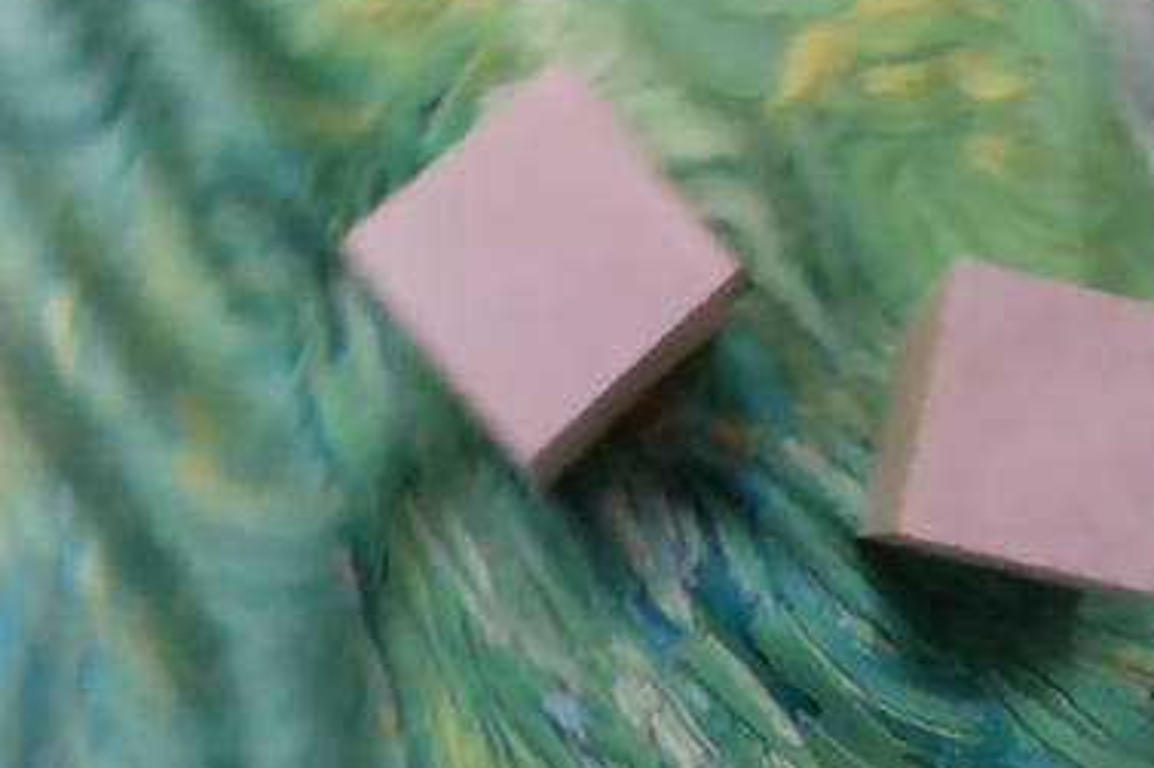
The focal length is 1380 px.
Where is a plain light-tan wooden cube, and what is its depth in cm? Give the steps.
Position in the image: (1054, 371)
Endpoints: (1013, 570), (1077, 289)
Apparent size = √((1077 - 1013)² + (570 - 289)²) = 288 px
Physical size ≈ 5.9 cm
Depth = focal length · physical size / apparent size = 1380 · 5.9 / 288 = 28.3 cm
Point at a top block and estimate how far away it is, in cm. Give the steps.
Position in the image: (549, 273)
Endpoints: (434, 368), (662, 178)
Apparent size = √((662 - 434)² + (368 - 178)²) = 297 px
Physical size ≈ 6.0 cm
Depth = focal length · physical size / apparent size = 1380 · 6.0 / 297 = 27.9 cm
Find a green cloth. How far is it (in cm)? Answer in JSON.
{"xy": [252, 668], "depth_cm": 32.0}
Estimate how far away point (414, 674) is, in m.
0.329
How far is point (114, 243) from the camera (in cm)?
33.0
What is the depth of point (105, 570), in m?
0.326
